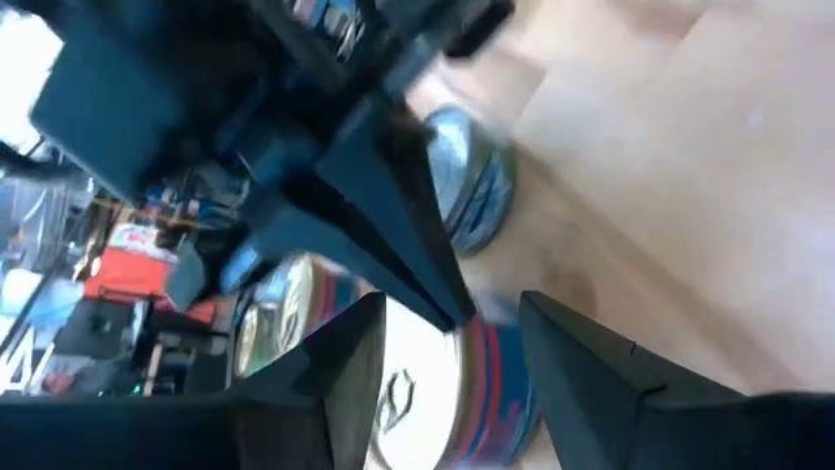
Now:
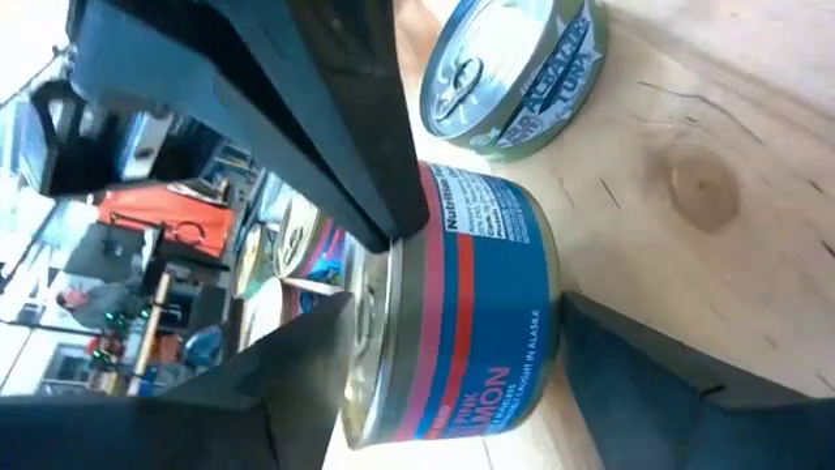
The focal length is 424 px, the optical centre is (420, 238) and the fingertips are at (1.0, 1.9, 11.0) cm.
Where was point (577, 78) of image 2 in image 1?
[494, 206]
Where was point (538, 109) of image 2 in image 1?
[468, 230]
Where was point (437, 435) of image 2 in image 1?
out of view
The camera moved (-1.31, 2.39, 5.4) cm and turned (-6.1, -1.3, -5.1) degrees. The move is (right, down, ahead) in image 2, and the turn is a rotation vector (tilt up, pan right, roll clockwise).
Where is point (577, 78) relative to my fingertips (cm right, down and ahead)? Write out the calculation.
In image 1: (494, 206)
Lens distortion: small
With the camera's turn undone = (494, 206) rotated by (6.1, 1.3, 5.1) degrees = (510, 167)
Shift in y = 167 - 78 = 89 px
Pixels from centre = 167 - 238 = -71 px
Depth = (focal length × move down - pixels from centre × move ahead) / shift = (424 × 2.39 - (-71) × 5.4) / 89 = (1013.36 - (-383.4)) / 89 = 1396.76 / 89 = 15.7 cm
Right of the camera = (x - centre x) × depth / focal length = (577 - 420) × 15.7 / 424 = 5.8 cm
Down from the camera = (y - centre y) × depth / focal length = (78 - 238) × 15.7 / 424 = -5.9 cm
From the fingertips = (right, down, depth) - fingertips = (5.8, -5.9, 15.7) - (1.0, 1.9, 11.0) = (4.8, -7.8, 4.7) cm
Between the fingers? no
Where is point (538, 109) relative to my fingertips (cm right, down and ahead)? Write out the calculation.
In image 1: (468, 230)
Lens distortion: small
With the camera's turn undone = (468, 230) rotated by (6.1, 1.3, 5.1) degrees = (481, 189)
Shift in y = 189 - 109 = 80 px
Pixels from centre = 189 - 238 = -49 px
Depth = (focal length × move down - pixels from centre × move ahead) / shift = (424 × 2.39 - (-49) × 5.4) / 80 = (1013.36 - (-264.6)) / 80 = 1277.96 / 80 = 16.0 cm
Right of the camera = (x - centre x) × depth / focal length = (538 - 420) × 16.0 / 424 = 4.5 cm
Down from the camera = (y - centre y) × depth / focal length = (109 - 238) × 16.0 / 424 = -4.9 cm
From the fingertips = (right, down, depth) - fingertips = (4.5, -4.9, 16.0) - (1.0, 1.9, 11.0) = (3.5, -6.8, 5.0) cm
Between the fingers? no
